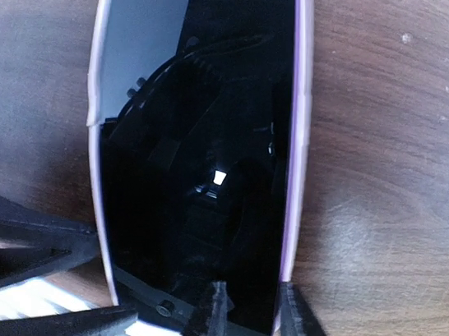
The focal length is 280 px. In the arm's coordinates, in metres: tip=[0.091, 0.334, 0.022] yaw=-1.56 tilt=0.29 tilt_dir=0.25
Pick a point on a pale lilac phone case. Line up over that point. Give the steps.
Pale lilac phone case: at (300, 117)
Spot straight below the gripper: (257, 294)
Error right in the picture ≈ 0.015 m
Error up in the picture ≈ 0.065 m
Picture right, in the arm's axes = (cos(yaw), sin(yaw)) = (cos(-1.56), sin(-1.56)) = (0.011, -1.000)
Picture up, in the arm's axes = (-sin(yaw), cos(yaw)) = (1.000, 0.011)
Move = error right * picture right + error up * picture up = 0.015 * (0.011, -1.000) + 0.065 * (1.000, 0.011) = (0.065, -0.014) m
Goal = tip + move = (0.091, 0.334) + (0.065, -0.014) = (0.156, 0.320) m
Distance to move = sqrt(0.065^2 + (-0.014)^2) = 0.066 m
Lined up before moving (within 0.02 m)? 0.066 >= 0.02, so no
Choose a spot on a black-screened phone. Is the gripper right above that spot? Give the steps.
Black-screened phone: at (196, 142)
Spot straight below the gripper: (257, 294)
Error right in the picture ≈ -0.019 m
Error up in the picture ≈ 0.057 m
Picture right, in the arm's axes = (cos(yaw), sin(yaw)) = (cos(-1.56), sin(-1.56)) = (0.011, -1.000)
Picture up, in the arm's axes = (-sin(yaw), cos(yaw)) = (1.000, 0.011)
Move = error right * picture right + error up * picture up = -0.019 * (0.011, -1.000) + 0.057 * (1.000, 0.011) = (0.057, 0.020) m
Goal = tip + move = (0.091, 0.334) + (0.057, 0.020) = (0.148, 0.354) m
Distance to move = sqrt(0.057^2 + 0.020^2) = 0.060 m
Lined up (within 0.02 m)? 0.060 >= 0.02, so no
